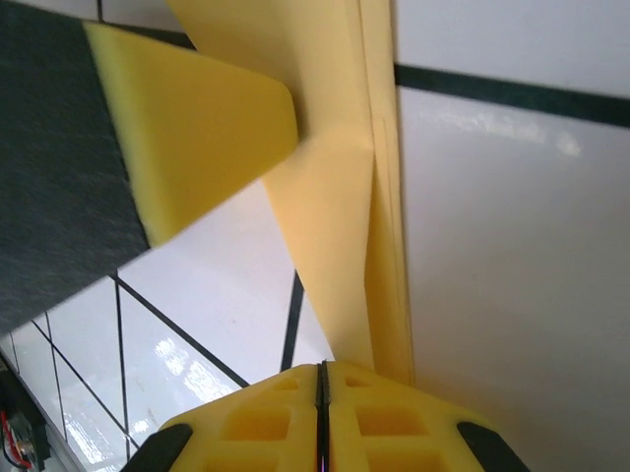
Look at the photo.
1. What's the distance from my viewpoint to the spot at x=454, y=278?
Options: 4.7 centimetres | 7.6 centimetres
7.6 centimetres
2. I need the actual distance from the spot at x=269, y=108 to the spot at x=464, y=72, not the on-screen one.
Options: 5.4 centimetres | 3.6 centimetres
3.6 centimetres
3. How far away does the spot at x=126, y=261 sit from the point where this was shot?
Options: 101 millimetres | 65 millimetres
65 millimetres
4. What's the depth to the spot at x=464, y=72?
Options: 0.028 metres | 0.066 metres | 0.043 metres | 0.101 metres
0.066 metres
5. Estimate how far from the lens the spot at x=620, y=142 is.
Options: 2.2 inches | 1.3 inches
2.2 inches
